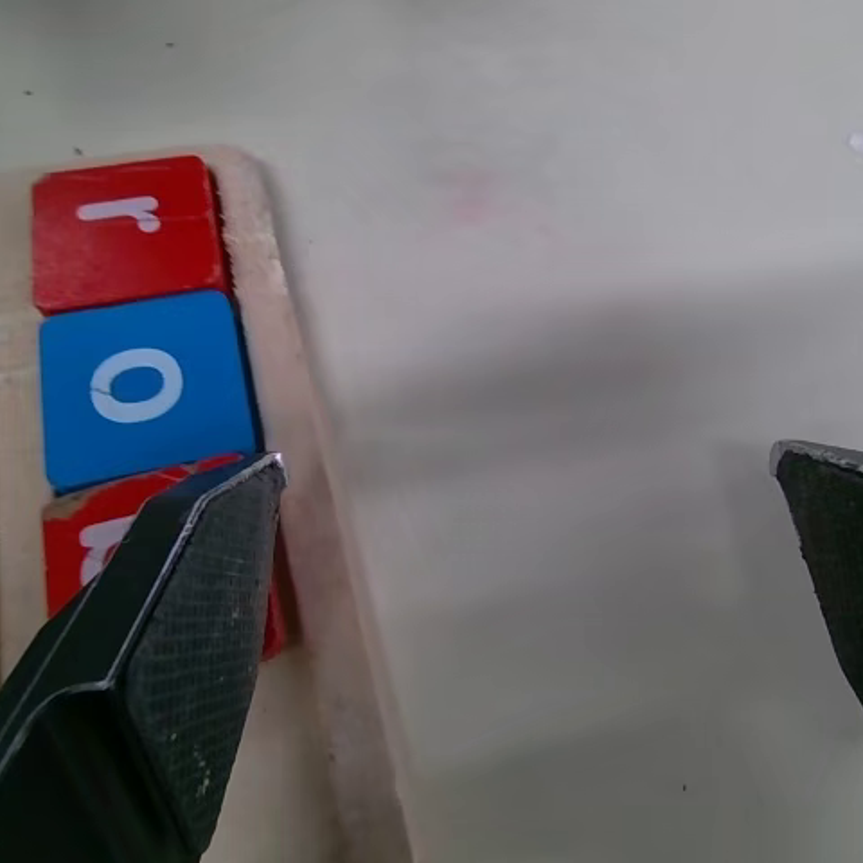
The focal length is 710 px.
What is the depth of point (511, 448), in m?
0.12
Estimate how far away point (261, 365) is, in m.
0.12
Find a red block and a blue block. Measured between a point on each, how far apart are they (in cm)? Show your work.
Red block: at (126, 232), depth ≈ 12.1 cm
Blue block: at (142, 378), depth ≈ 10.9 cm
Offset across the image ≈ 2.7 cm
Depth offset = 12.1 - 10.9 = 1.2 cm
Straight-line distance = √(offset across the image² + depth offset²) = √(2.7² + 1.2²) = 3.0 cm
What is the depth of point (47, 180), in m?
0.12
